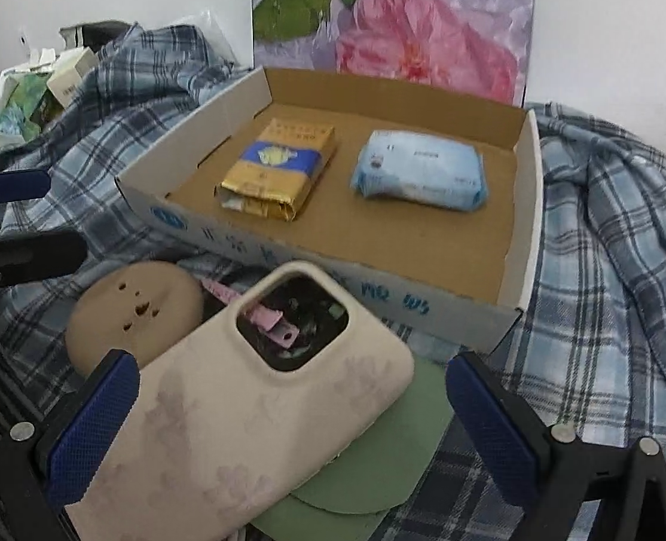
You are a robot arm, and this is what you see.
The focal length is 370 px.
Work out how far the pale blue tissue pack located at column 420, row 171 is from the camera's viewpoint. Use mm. 206mm.
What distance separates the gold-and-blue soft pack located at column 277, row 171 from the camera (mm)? 225mm.
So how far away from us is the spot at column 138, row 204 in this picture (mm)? 207mm.
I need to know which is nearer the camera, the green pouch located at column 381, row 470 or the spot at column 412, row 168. The green pouch located at column 381, row 470.
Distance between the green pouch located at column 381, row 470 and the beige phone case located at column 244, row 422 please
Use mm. 53mm.
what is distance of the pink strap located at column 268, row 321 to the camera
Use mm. 137mm.
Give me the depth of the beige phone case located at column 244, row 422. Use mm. 115mm.
